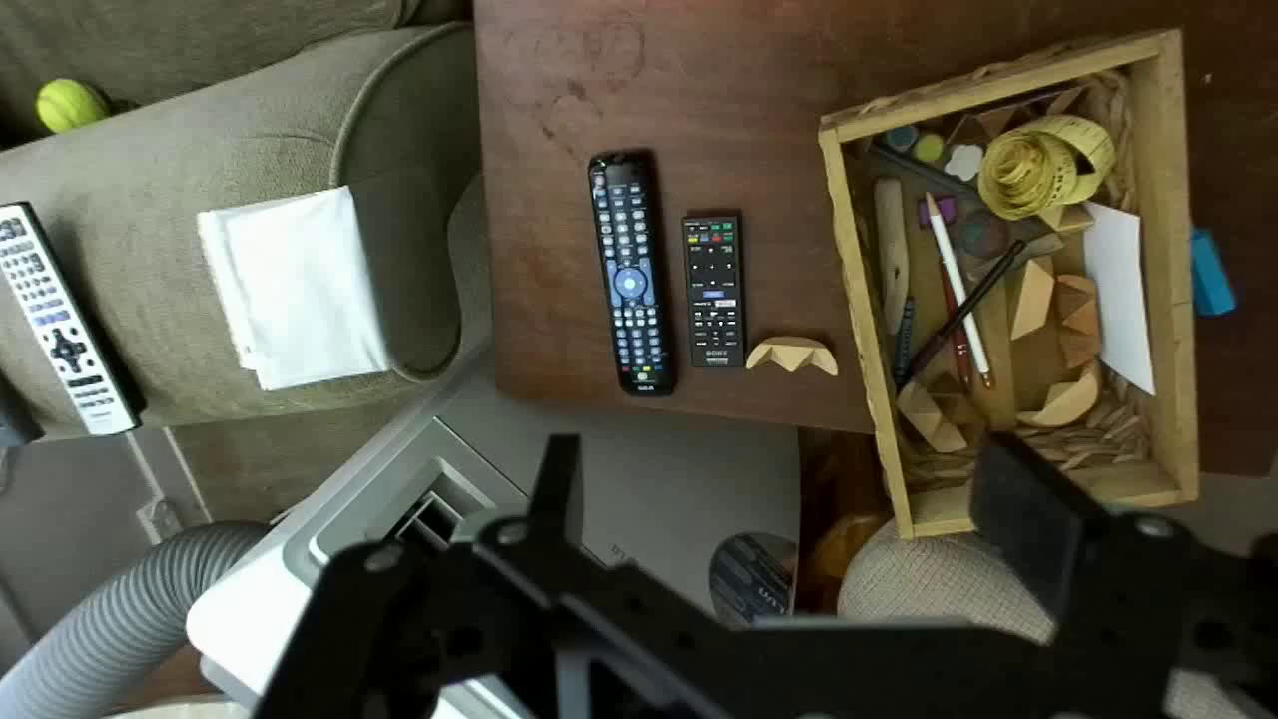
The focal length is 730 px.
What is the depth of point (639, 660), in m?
0.082
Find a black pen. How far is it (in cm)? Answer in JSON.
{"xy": [991, 280], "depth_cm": 55.5}
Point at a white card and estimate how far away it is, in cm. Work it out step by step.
Pixel: (1119, 289)
Opposite edges: (1109, 208), (1124, 377)
Span in pixels = √((1124 - 1109)² + (377 - 208)²) = 170 px
Physical span ≈ 12.7 cm
Distance = focal length × physical span / span in pixels = 730 × 12.7 / 170 = 54.5 cm
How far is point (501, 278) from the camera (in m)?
0.664
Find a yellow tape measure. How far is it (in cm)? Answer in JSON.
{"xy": [1039, 165], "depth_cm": 50.1}
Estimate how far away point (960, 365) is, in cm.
59.8
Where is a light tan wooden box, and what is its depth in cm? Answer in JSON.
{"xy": [1182, 300], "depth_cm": 45.9}
